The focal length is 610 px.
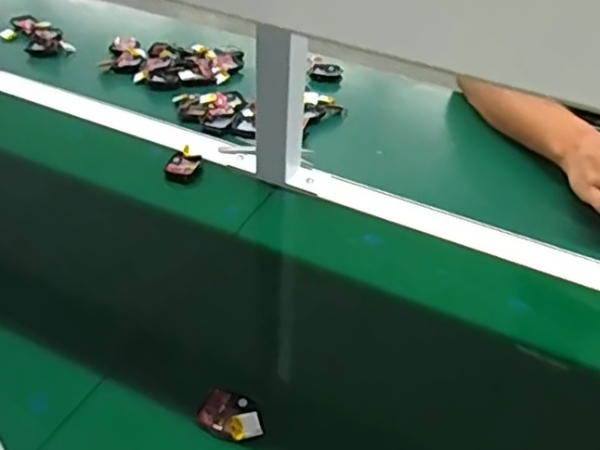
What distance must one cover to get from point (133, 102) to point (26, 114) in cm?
14.3

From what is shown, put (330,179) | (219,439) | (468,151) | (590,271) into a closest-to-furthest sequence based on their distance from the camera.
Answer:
1. (219,439)
2. (590,271)
3. (330,179)
4. (468,151)

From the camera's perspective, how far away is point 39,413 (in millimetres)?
465

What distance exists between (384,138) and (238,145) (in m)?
0.20

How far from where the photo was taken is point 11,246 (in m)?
0.85

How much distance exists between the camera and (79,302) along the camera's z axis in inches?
35.07

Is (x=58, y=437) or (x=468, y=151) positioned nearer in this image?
(x=58, y=437)

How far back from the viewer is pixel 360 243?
635 millimetres

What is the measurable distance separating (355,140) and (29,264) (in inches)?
19.54

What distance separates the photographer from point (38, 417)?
463 millimetres

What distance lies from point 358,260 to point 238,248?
0.23m

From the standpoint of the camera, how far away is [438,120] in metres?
0.84

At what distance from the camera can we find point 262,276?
2.681ft

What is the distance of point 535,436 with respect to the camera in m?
0.59

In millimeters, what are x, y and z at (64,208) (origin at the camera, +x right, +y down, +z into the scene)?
(-316, -22, 824)

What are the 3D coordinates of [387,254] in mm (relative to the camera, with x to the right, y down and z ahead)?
(89, 30, 617)

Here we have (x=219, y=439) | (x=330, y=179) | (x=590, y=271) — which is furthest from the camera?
(x=330, y=179)

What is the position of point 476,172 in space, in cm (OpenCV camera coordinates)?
(22.0, -6.5, 76.2)

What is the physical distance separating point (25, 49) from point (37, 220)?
0.26 metres

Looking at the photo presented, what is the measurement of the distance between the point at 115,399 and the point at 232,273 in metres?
0.36

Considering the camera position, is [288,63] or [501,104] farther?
[501,104]

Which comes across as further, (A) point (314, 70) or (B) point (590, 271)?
(A) point (314, 70)

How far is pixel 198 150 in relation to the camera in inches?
28.67
